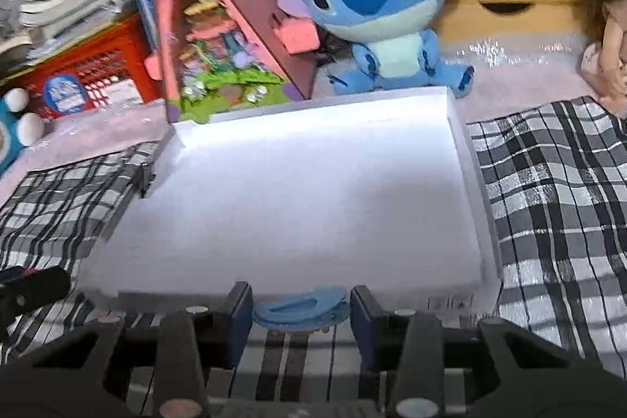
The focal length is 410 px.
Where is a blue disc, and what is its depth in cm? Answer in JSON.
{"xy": [303, 312], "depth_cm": 14.6}
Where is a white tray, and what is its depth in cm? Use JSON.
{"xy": [482, 203], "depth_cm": 25.5}
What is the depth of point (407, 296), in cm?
21.7
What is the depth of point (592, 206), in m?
0.253
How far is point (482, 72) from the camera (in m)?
0.430
